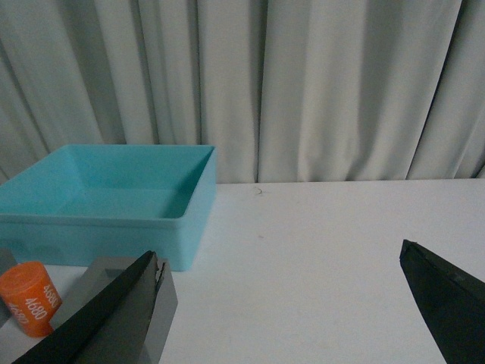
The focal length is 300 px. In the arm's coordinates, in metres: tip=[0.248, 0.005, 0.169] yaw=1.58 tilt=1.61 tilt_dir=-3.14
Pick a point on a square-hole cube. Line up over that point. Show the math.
Square-hole cube: at (164, 315)
Going straight down, the gripper lands: below the image
Error right in the image ≈ -0.107 m
Error up in the image ≈ 0.162 m
Image right, in the arm's axes = (cos(yaw), sin(yaw)) = (cos(1.58), sin(1.58)) = (-0.009, 1.000)
Image up, in the arm's axes = (-sin(yaw), cos(yaw)) = (-1.000, -0.009)
Move = error right · image right + error up · image up = -0.107 · (-0.009, 1.000) + 0.162 · (-1.000, -0.009) = (-0.161, -0.108) m
Target = tip + move = (0.248, 0.005) + (-0.161, -0.108) = (0.087, -0.103) m
Length of the move = √((-0.161)² + (-0.108)²) = 0.194 m
Lined up before moving (within 0.02 m)? 0.194 ≥ 0.02, so no
